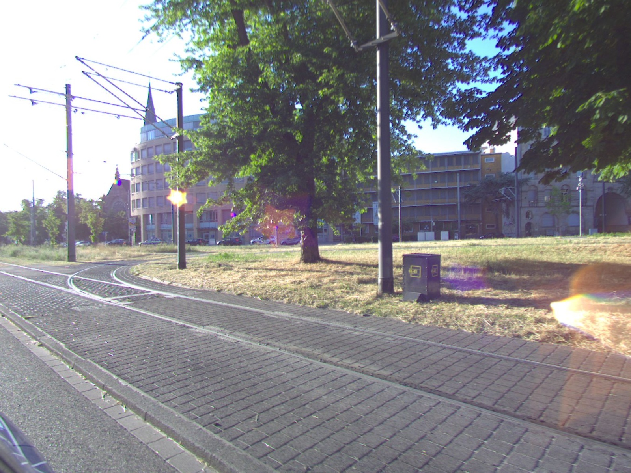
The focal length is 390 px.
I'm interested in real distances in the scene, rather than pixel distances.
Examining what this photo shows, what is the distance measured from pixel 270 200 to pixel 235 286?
2.93m

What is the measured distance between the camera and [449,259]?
552 inches

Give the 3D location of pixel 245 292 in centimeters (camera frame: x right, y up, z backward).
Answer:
(-170, -132, -962)

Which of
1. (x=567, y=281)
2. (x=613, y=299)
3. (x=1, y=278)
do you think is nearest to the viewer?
(x=613, y=299)

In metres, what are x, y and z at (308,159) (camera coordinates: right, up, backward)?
(-0.18, 2.15, -11.31)

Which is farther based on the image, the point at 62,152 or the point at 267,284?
the point at 62,152

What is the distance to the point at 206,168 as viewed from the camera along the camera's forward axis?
12.1 m

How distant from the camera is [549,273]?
9.48 metres

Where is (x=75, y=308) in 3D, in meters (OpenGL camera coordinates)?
(-5.15, -1.49, -8.48)

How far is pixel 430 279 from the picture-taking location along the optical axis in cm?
728

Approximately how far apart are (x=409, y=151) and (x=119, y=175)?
65.4 feet

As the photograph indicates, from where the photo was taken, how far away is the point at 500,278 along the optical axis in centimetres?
939

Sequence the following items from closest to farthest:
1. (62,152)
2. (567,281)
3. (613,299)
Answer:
(613,299) → (567,281) → (62,152)

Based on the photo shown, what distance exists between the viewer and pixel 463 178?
7516cm

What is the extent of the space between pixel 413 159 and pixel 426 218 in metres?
63.5

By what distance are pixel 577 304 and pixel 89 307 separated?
30.7ft

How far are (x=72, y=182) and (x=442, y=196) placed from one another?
64957 mm

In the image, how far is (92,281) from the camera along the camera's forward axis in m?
14.2

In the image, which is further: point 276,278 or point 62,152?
point 62,152

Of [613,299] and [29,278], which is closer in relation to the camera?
[613,299]

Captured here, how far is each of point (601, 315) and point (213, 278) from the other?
9.54 metres

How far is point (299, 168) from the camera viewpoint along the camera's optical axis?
11.2 metres

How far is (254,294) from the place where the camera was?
9192 mm
